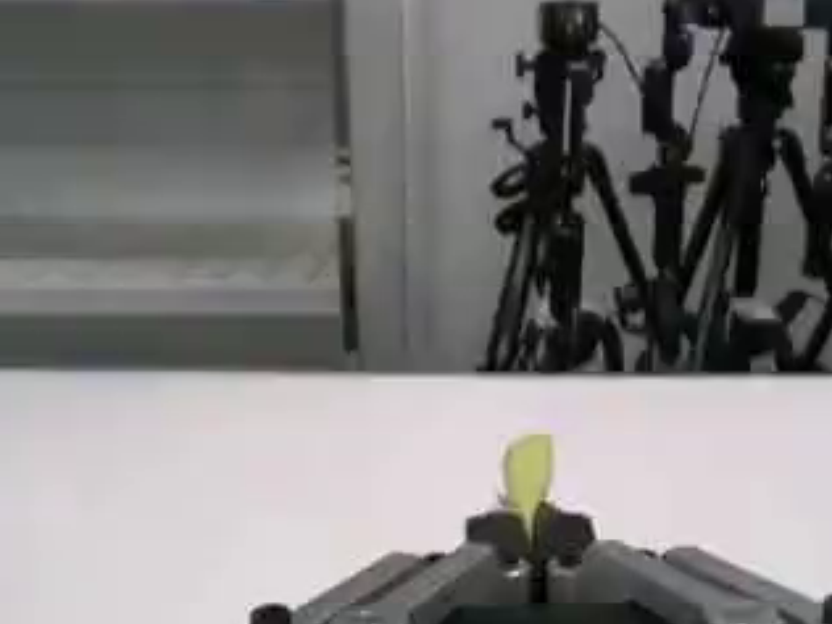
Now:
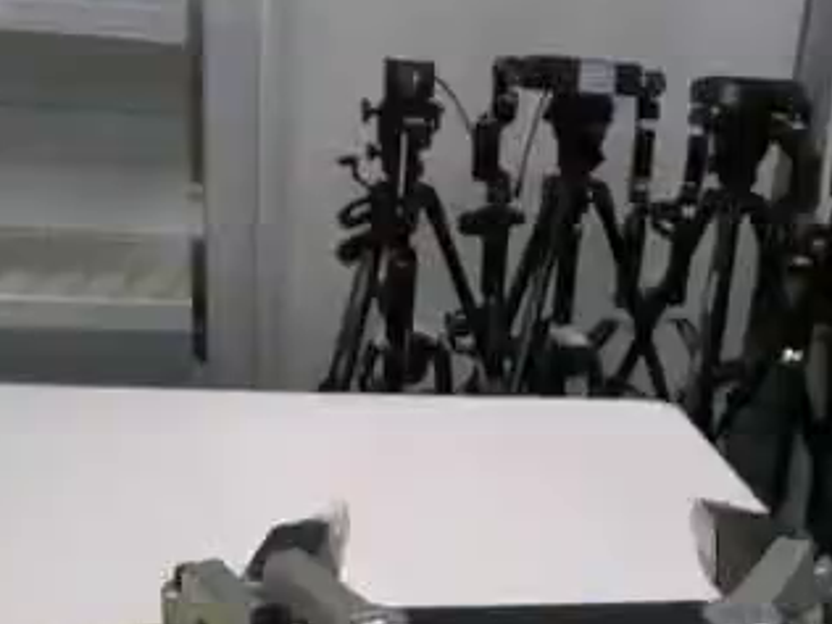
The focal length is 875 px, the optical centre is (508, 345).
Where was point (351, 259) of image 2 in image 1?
[509, 229]
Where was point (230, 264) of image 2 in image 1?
[378, 242]
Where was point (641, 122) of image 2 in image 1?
[831, 61]
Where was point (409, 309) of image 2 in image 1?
[575, 283]
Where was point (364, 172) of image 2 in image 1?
[519, 134]
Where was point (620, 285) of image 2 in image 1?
[810, 251]
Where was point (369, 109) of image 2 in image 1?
[524, 62]
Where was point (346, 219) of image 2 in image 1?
[500, 189]
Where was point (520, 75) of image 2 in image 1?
[694, 10]
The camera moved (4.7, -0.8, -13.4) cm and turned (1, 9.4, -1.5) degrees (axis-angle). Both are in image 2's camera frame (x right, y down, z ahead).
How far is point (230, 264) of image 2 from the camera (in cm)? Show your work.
Same point in image 1: (378, 242)
Lens distortion: small
Corrected for the turn = (378, 242) rotated by (-1, -9.4, 1.5) degrees = (229, 248)
Disparity in y = 248 - 264 = -16 px
Pixels from centre = 248 - 345 = -97 px
Depth = (focal length · move down - pixels from centre · move ahead) / disparity = (875 · (-0.8) - (-97) · (-13.4)) / (-16) = (-700 - 1299.8) / (-16) = -1999.8 / (-16) = 125.0 cm
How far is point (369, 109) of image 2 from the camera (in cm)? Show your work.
Same point in image 1: (524, 62)
Lens distortion: small
Corrected for the turn = (524, 62) rotated by (-1, -9.4, 1.5) degrees = (387, 75)
Disparity in y = 75 - 109 = -34 px
Pixels from centre = 75 - 345 = -270 px
Depth = (focal length · move down - pixels from centre · move ahead) / disparity = (875 · (-0.8) - (-270) · (-13.4)) / (-34) = (-700 - 3618) / (-34) = -4318 / (-34) = 127.0 cm
